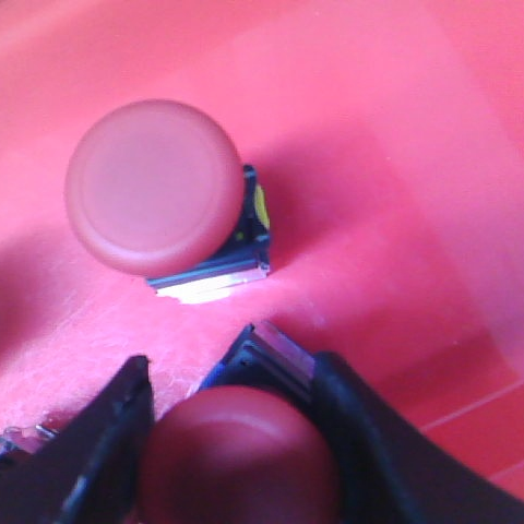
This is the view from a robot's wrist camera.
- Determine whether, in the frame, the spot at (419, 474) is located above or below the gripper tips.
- Below
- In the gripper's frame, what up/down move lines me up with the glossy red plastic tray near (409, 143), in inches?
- 1.6 in up
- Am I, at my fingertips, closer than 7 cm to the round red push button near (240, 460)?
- Yes
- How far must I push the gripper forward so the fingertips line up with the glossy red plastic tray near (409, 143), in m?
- ~0.091 m
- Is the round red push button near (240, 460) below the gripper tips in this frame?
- Yes
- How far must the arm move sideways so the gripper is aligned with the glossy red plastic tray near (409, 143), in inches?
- 2.3 in to the right
